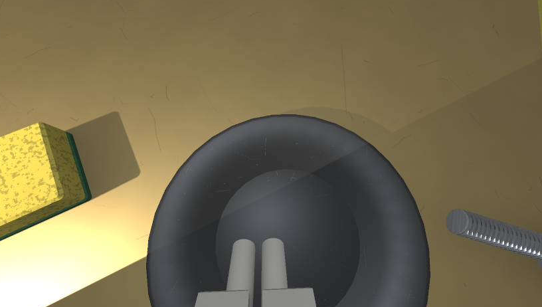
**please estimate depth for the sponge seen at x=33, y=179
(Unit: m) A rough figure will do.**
0.15m.

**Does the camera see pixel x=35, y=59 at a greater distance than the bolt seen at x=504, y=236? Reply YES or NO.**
YES.

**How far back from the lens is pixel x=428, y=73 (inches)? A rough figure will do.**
9in.

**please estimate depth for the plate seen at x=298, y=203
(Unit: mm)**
181mm.

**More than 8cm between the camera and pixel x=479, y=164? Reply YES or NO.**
YES.

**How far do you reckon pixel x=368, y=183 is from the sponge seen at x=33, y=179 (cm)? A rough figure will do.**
25cm.

